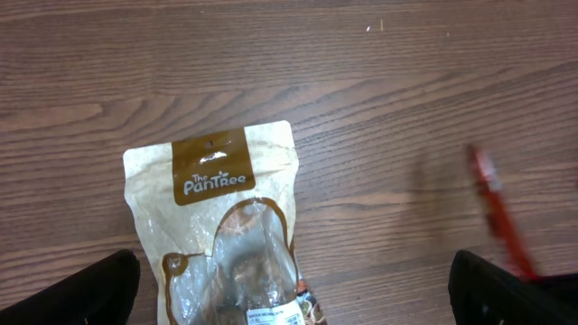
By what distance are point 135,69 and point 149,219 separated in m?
0.14

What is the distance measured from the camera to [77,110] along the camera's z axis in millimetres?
267

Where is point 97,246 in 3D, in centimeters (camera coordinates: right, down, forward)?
(-17.2, 7.4, 26.0)

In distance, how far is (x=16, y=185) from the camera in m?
0.25

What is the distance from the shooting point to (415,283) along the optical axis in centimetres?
30.4

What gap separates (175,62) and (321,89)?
5.80 inches

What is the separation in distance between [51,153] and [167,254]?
0.452ft

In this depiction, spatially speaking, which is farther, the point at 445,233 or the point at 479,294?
the point at 445,233

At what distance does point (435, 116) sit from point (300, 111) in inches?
5.98

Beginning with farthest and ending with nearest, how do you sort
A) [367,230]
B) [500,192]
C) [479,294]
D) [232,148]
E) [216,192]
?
[500,192], [367,230], [232,148], [216,192], [479,294]

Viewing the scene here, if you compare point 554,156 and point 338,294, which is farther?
point 554,156

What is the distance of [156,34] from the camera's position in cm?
28.3

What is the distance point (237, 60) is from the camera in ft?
0.96

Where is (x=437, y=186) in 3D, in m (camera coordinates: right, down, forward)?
(0.159, 0.025, 0.316)

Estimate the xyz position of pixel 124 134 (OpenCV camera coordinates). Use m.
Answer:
(-0.155, -0.027, 0.271)

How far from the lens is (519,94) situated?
0.34m

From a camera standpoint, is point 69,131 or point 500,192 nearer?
point 69,131

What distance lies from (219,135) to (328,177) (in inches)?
4.52

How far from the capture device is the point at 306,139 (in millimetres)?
298

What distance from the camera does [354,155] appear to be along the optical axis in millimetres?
304

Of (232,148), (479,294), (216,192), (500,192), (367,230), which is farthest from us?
(500,192)

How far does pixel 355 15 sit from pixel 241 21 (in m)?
0.12

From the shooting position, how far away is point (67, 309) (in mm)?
63
